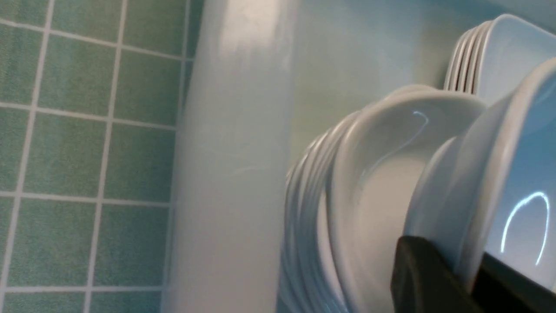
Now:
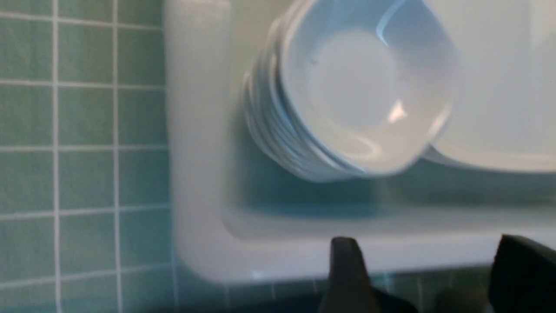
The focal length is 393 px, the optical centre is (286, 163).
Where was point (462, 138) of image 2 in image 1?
hidden
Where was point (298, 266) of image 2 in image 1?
out of view
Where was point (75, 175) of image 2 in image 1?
out of view
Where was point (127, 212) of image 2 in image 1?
out of view
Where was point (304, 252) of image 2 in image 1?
out of view
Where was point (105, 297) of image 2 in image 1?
out of view
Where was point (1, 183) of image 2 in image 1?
out of view
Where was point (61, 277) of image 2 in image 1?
out of view
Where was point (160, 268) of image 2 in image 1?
out of view
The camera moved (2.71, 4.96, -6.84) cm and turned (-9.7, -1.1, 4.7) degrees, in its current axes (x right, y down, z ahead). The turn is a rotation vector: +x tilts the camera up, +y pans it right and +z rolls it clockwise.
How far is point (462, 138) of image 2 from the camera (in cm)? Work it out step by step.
Match in image 1: hidden, so can't triangulate
Estimated depth ≈ 34.5 cm
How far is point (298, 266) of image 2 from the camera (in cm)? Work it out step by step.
Match in image 1: out of view, so can't triangulate
Estimated depth ≈ 18.7 cm
